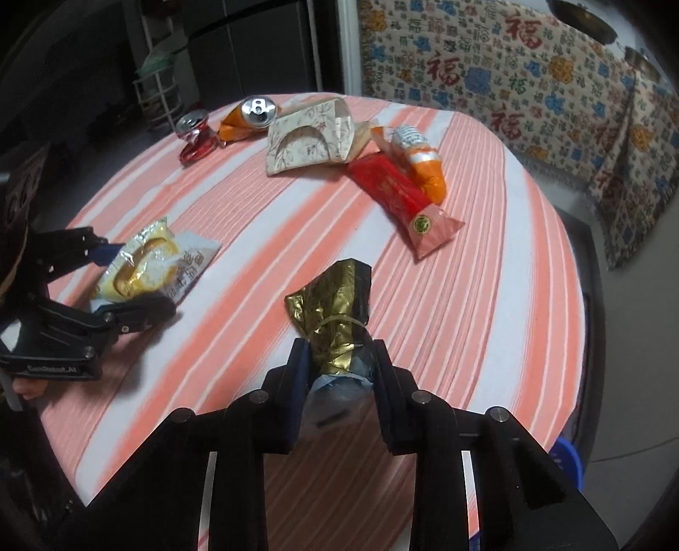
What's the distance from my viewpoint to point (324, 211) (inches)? Roughly 8 in from the viewpoint.
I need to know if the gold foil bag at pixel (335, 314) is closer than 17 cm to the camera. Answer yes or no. yes
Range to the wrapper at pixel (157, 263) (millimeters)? It's about 134 mm away.
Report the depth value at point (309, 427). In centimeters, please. I'd say 10 cm.
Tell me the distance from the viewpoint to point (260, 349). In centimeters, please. 14 cm.
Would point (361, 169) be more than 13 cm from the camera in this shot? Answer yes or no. yes
